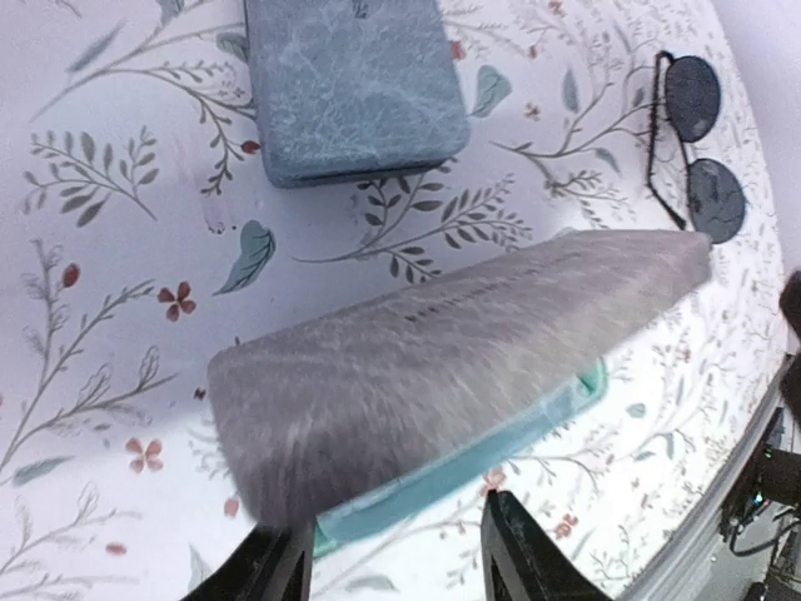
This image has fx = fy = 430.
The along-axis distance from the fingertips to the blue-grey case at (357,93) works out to 68 mm.
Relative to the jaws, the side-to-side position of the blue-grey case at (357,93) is 12 mm to the left.
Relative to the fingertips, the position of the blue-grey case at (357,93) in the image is higher.
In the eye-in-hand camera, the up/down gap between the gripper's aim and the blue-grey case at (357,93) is 91 mm up.
